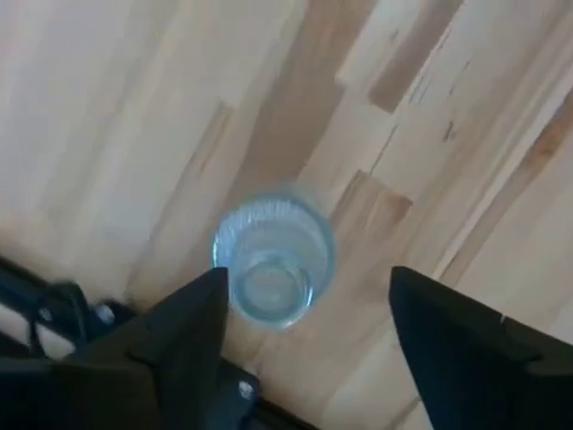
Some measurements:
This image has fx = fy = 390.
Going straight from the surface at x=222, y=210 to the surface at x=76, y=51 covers 0.14 m.
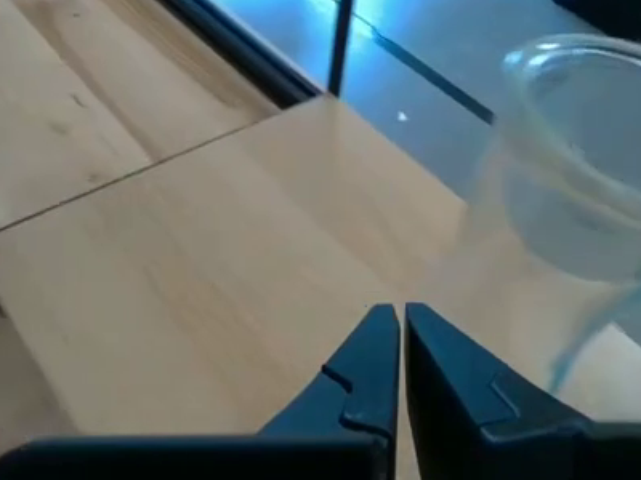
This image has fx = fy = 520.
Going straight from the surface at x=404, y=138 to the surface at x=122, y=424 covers 1.60 m.
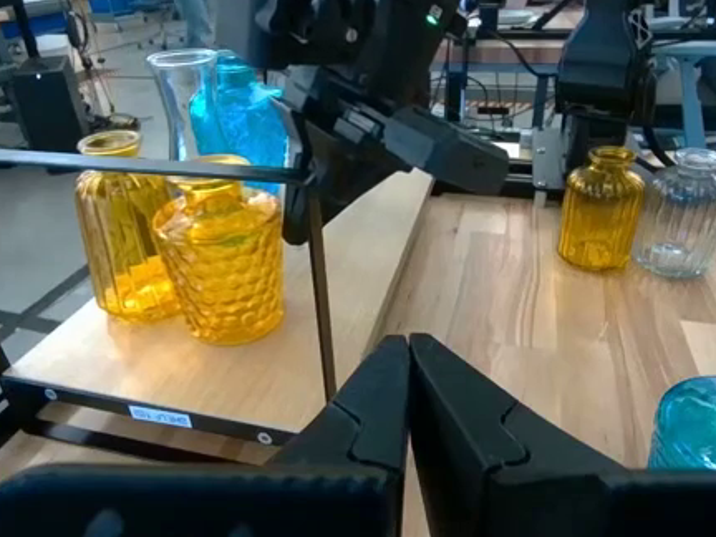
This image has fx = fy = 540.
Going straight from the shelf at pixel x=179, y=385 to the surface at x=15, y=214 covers 2.94 m.
